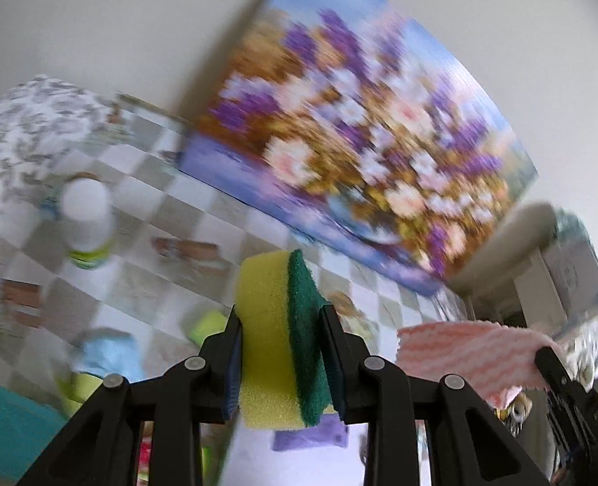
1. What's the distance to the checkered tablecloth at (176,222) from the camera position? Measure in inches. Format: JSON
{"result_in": 13.6}
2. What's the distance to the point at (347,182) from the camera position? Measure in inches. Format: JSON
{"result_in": 16.6}
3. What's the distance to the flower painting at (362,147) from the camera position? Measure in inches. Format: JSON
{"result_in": 15.3}
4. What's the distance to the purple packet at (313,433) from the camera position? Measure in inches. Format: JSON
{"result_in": 10.3}
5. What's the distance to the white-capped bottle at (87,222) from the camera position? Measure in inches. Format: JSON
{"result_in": 7.2}
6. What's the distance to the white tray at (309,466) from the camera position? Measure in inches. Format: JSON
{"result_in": 9.9}
